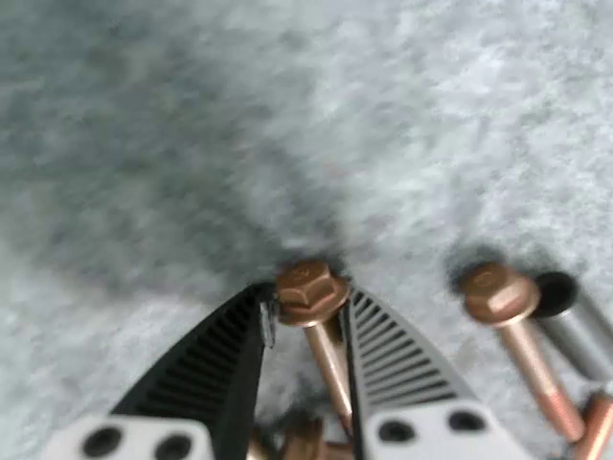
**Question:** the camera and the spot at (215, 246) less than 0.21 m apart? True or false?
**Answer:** True

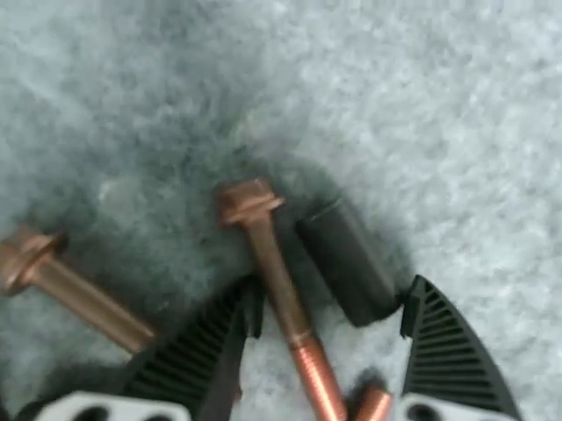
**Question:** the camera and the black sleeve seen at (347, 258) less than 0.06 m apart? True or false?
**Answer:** False

